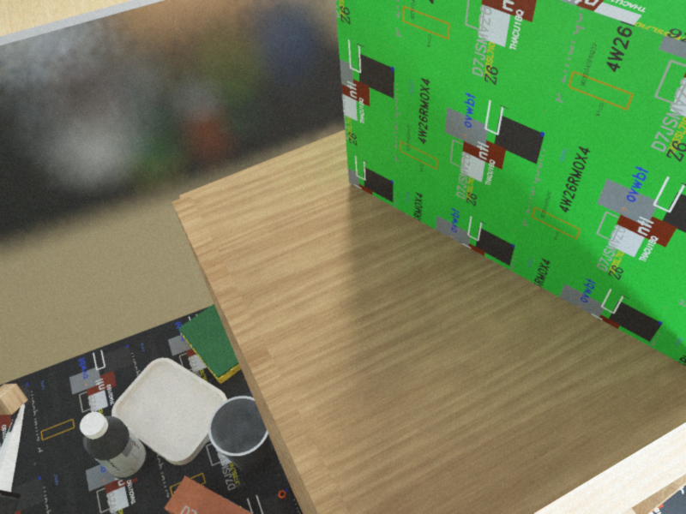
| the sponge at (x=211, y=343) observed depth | 38.5 inches |
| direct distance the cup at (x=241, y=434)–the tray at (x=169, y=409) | 5.0 inches |
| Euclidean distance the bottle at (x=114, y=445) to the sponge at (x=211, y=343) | 8.7 inches |
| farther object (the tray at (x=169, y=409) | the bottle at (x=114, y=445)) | the tray |
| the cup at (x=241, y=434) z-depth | 35.2 inches |
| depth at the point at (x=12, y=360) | 46.9 inches |
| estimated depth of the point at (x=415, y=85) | 12.1 inches |
